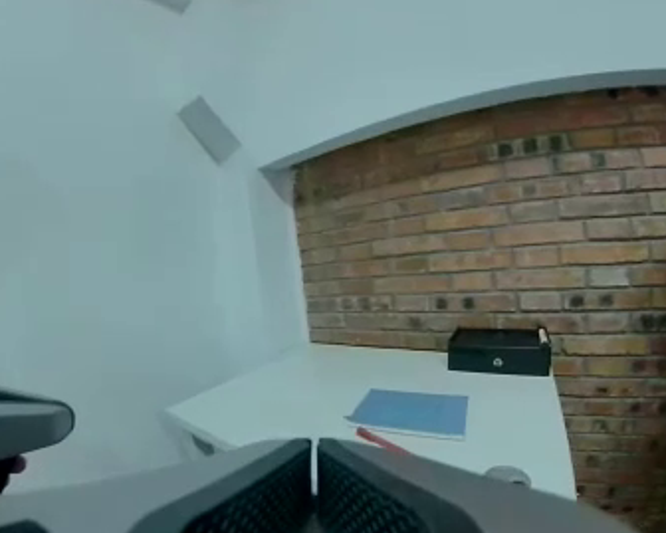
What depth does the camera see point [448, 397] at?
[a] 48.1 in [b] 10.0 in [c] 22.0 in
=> c
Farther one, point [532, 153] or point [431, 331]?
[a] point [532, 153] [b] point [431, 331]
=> b
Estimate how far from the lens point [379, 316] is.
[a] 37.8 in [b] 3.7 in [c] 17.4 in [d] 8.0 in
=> a
